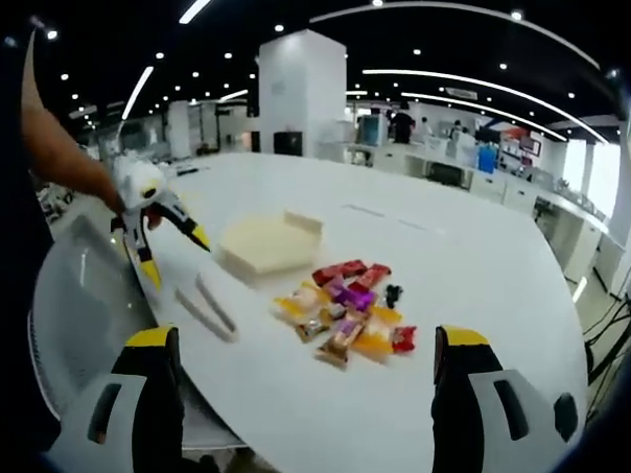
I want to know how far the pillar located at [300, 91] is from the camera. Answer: 2.70 m.
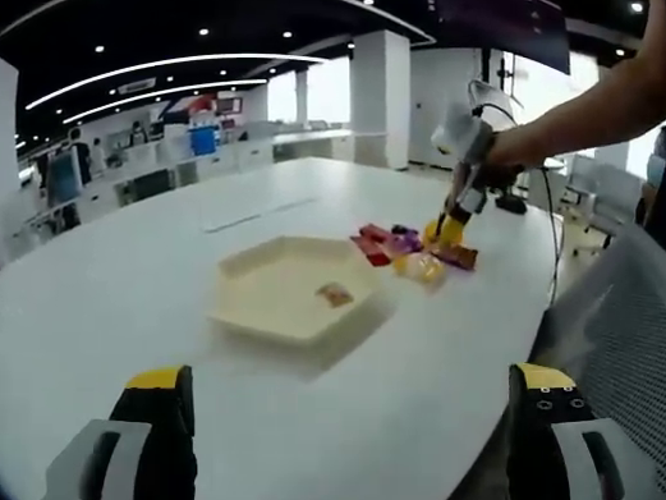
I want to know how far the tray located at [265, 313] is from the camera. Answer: 0.30 m.
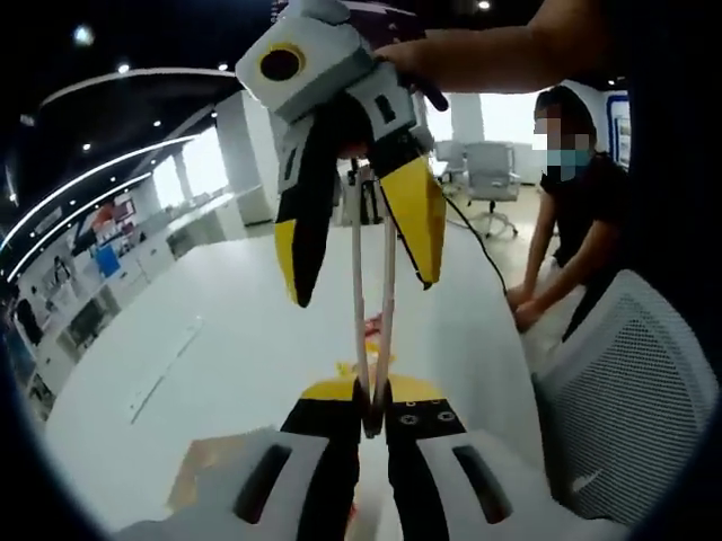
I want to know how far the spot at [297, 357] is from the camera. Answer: 0.32 m.
